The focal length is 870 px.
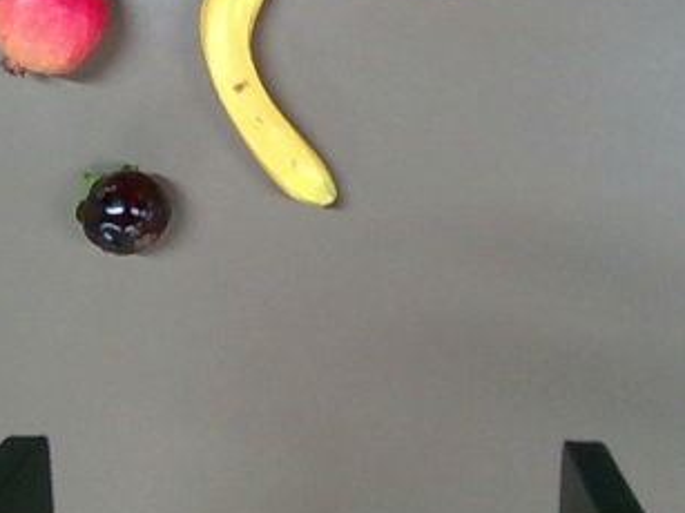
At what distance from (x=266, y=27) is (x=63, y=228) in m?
0.213

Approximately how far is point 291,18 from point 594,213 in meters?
0.266

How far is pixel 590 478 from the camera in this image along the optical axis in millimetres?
139

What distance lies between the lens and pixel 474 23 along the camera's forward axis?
24.12 inches

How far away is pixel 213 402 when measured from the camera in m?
0.677

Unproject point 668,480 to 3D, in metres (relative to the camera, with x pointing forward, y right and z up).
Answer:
(0.683, 0.252, -0.172)

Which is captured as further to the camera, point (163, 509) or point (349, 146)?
point (163, 509)

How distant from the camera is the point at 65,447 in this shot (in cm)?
68.6

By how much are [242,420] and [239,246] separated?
135mm

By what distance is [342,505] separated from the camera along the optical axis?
692 millimetres

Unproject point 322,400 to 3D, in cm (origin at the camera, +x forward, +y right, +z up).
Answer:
(67.5, -1.5, -10.8)

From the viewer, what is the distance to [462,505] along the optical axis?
691mm

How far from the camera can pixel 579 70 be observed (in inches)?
24.34

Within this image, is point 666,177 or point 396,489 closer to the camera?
point 666,177

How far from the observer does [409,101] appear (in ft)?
2.052

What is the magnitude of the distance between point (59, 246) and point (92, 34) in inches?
6.63

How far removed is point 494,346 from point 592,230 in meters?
0.114

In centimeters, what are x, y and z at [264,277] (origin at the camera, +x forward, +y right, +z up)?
(65.5, -5.8, -1.5)

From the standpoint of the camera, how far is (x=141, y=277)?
0.657 m

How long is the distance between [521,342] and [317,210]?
0.600 ft
